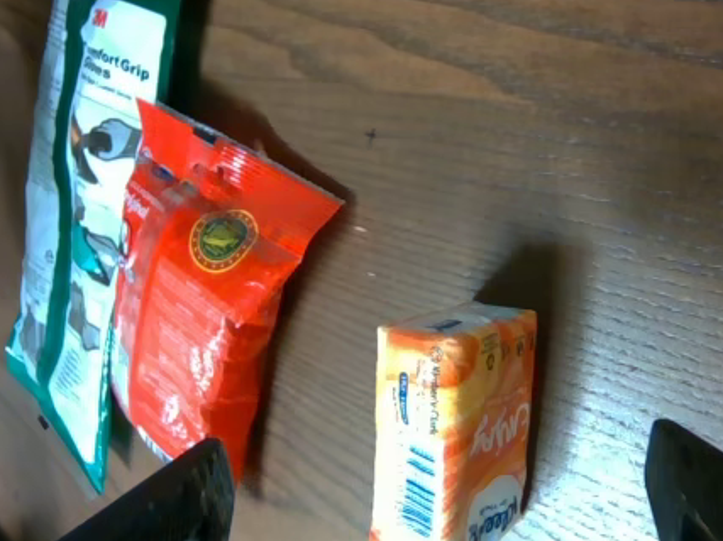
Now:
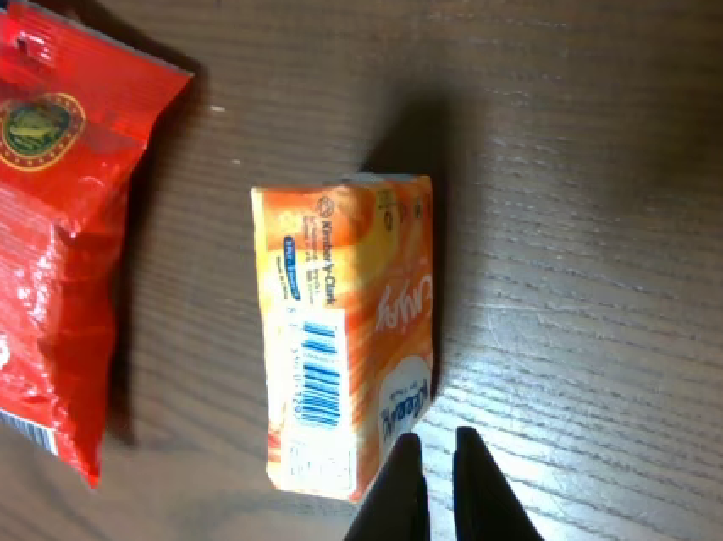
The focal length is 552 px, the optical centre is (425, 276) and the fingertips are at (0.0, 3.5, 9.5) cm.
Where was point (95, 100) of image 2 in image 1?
[267, 219]
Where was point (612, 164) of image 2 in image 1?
[710, 323]
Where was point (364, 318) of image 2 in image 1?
[461, 448]
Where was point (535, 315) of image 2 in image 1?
[626, 452]
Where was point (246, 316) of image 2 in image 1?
[364, 406]
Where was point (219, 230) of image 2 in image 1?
[350, 329]
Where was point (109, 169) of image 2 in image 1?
[270, 277]
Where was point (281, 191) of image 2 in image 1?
[402, 334]
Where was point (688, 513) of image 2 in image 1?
out of view
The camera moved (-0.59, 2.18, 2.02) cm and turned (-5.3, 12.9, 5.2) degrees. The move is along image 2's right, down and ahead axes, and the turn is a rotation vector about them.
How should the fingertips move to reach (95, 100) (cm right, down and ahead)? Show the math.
Match in image 1: (267, 219)
Lens distortion: small
Without the rotation = (267, 219) rotated by (5.3, -12.9, -5.2) degrees = (110, 181)
Shift in y = 181 - 100 = 81 px
Pixels from centre = 181 - 276 = -95 px
Depth = (focal length * move down - pixels from centre * move ahead) / shift = (552 * 2.18 - (-95) * 2.02) / 81 = (1203.36 - (-191.9)) / 81 = 1395.26 / 81 = 17.2 cm
Right of the camera: about -10.4 cm
Down from the camera: about -5.6 cm
From the fingertips = (right, down, depth) - fingertips = (-10.4, -5.6, 17.2) - (0.0, 3.5, 9.5) = (-10.4, -9.1, 7.7) cm
Between the fingers? no
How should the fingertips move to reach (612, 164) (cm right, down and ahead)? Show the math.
Match in image 1: (710, 323)
Lens distortion: small
Without the rotation = (710, 323) rotated by (5.3, -12.9, -5.2) degrees = (567, 251)
Shift in y = 251 - 164 = 87 px
Pixels from centre = 251 - 276 = -25 px
Depth = (focal length * move down - pixels from centre * move ahead) / shift = (552 * 2.18 - (-25) * 2.02) / 87 = (1203.36 - (-50.5)) / 87 = 1253.86 / 87 = 14.4 cm
Right of the camera = (x - centre x) * depth / focal length = (612 - 425) * 14.4 / 552 = 4.9 cm
Down from the camera = (y - centre y) * depth / focal length = (164 - 276) * 14.4 / 552 = -2.9 cm
From the fingertips = (right, down, depth) - fingertips = (4.9, -2.9, 14.4) - (0.0, 3.5, 9.5) = (4.9, -6.4, 4.9) cm
Between the fingers? no
